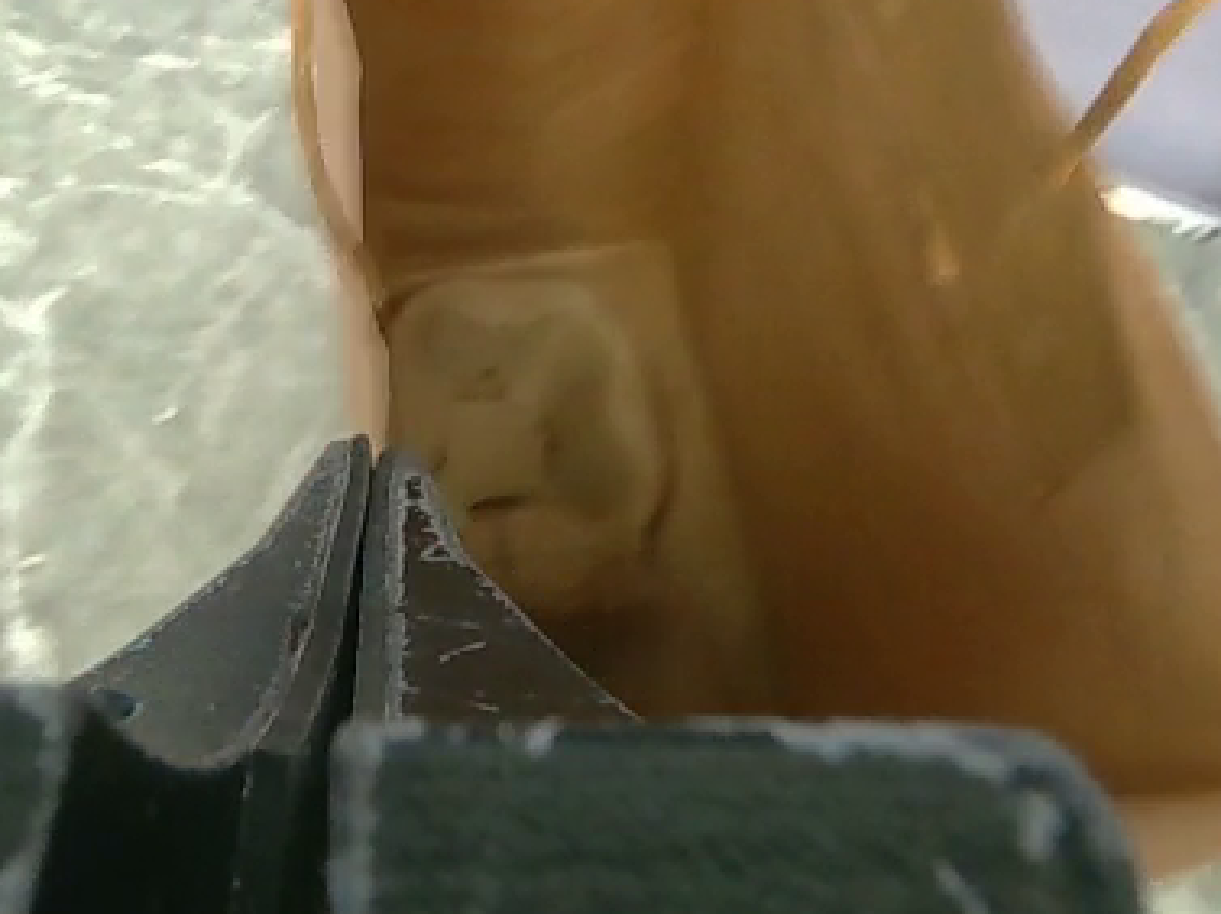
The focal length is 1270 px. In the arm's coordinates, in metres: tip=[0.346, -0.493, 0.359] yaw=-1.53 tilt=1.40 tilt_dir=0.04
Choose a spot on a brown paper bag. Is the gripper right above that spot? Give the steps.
Brown paper bag: pixel (769, 338)
Going straight down, the gripper lands at: (451, 853)
Offset right in the image ~ 0.098 m
Offset up in the image ~ 0.128 m
Image right, in the arm's axes = (cos(yaw), sin(yaw)) = (cos(-1.53), sin(-1.53)) = (0.041, -0.999)
Image up, in the arm's axes = (-sin(yaw), cos(yaw)) = (0.999, 0.041)
Move = offset right * image right + offset up * image up = 0.098 * (0.041, -0.999) + 0.128 * (0.999, 0.041) = (0.132, -0.093) m
Goal = tip + move = (0.346, -0.493) + (0.132, -0.093) = (0.478, -0.586) m
Distance to move = sqrt(0.132**2 + (-0.093)**2) = 0.161 m
Lined up (within 0.02 m)? 0.161 >= 0.02, so no
